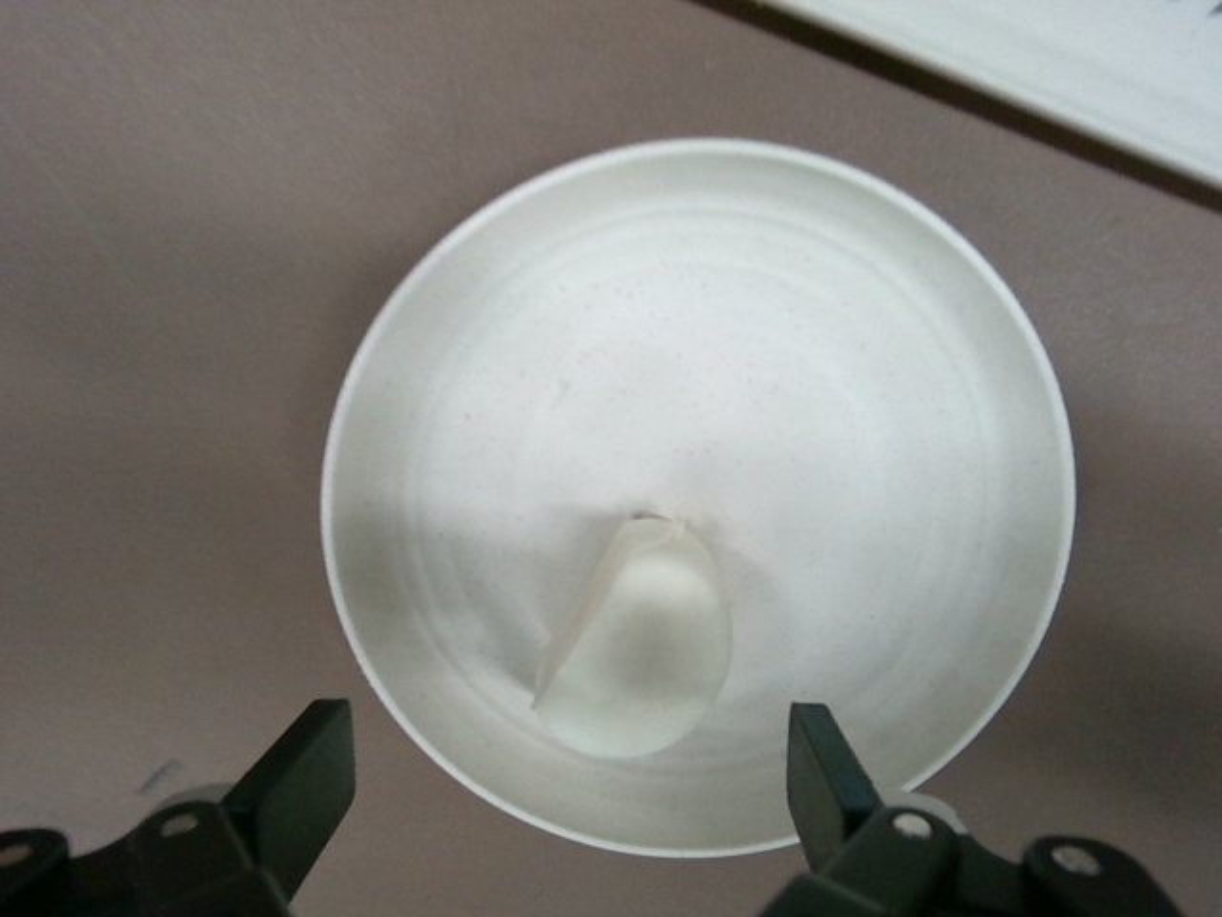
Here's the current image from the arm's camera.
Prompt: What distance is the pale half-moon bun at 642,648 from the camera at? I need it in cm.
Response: roughly 21.1 centimeters

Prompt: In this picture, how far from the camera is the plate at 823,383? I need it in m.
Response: roughly 0.208 meters

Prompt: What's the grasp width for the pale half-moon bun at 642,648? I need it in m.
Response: roughly 0.047 meters

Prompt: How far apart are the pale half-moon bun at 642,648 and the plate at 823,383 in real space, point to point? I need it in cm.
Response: roughly 9.1 centimeters

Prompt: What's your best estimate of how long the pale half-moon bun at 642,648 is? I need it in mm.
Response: roughly 71 millimeters

